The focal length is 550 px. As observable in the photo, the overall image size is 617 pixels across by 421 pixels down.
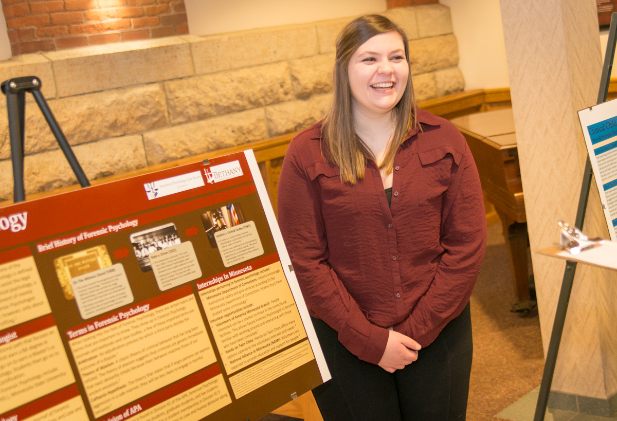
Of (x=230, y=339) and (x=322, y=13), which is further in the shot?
(x=322, y=13)

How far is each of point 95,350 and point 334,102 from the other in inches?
37.1

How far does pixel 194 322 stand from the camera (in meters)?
1.18

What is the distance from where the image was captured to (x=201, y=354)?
3.85 feet

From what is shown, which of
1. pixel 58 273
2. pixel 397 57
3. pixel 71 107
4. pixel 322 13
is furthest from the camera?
pixel 322 13

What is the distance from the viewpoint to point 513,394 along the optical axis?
2668mm

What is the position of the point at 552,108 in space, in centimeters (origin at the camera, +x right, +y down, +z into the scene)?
(97, -41, 217)

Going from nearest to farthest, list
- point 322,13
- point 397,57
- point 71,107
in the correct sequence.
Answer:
point 397,57 < point 71,107 < point 322,13

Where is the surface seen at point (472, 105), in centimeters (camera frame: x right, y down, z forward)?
(142, -90, 470)

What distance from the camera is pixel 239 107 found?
355 centimetres

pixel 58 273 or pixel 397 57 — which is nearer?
pixel 58 273

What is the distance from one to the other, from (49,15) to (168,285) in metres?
2.52

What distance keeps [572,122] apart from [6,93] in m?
1.96

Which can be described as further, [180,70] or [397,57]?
[180,70]

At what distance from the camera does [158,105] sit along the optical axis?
10.6ft

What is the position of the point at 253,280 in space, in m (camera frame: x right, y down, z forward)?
(-0.13, 0.16, 1.28)

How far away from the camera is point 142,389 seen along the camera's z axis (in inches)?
43.4

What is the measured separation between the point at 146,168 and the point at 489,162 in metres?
1.97

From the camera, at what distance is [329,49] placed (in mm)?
3943

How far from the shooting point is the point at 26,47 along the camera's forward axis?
2.99 meters

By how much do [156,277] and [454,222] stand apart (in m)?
0.85

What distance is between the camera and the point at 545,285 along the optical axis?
2373 mm

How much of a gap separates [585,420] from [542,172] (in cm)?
107
